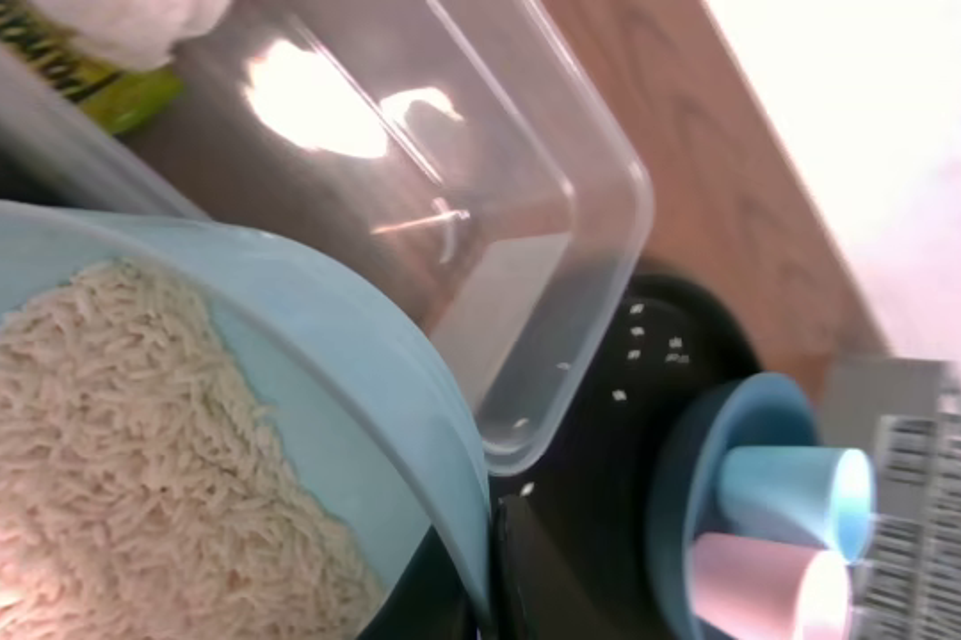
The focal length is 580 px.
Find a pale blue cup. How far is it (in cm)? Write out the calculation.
Pixel: (796, 489)
Opposite edges: (717, 495), (873, 508)
Size in pixels = √((873 - 717)² + (508 - 495)²) = 157 px
Actual size ≈ 10.7 cm
Distance from the camera = focal length × actual size / size in pixels = 580 × 10.7 / 157 = 39.5 cm
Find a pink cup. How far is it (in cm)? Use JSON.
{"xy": [769, 585], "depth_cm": 34.6}
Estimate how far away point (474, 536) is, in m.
0.074
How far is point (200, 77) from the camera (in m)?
0.213
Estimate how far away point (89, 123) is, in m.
0.185
